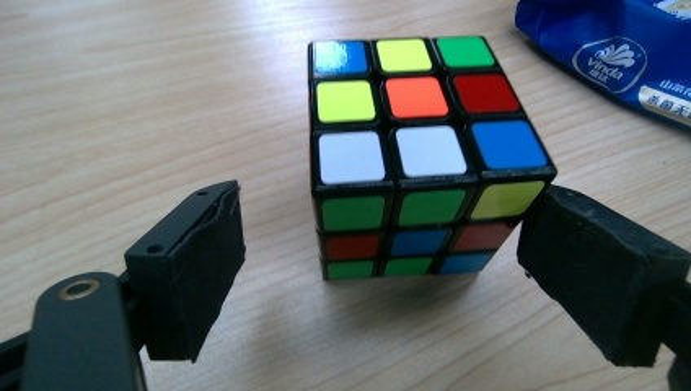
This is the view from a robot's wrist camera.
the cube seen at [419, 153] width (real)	4.9 cm
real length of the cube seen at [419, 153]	7.5 cm
